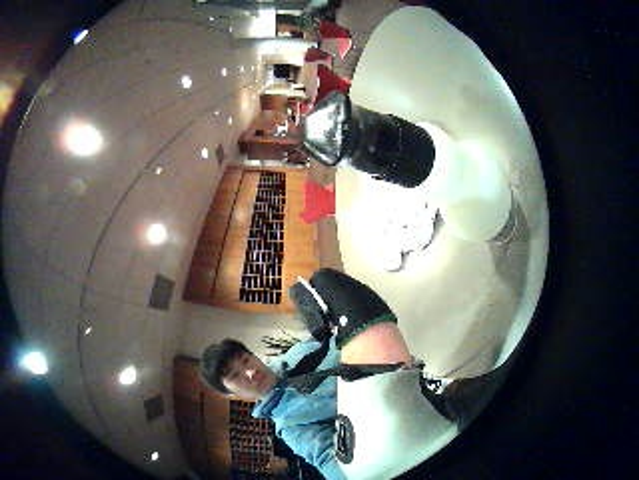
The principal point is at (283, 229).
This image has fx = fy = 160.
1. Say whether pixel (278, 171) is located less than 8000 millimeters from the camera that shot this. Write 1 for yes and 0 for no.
1
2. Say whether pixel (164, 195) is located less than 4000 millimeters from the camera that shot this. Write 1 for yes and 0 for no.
1
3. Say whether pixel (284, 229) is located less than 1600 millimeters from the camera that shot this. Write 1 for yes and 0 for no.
0
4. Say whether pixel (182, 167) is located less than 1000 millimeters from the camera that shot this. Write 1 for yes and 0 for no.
0
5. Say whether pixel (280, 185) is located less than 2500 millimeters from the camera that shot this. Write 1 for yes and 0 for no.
0
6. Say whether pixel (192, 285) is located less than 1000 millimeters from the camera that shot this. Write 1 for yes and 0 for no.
0
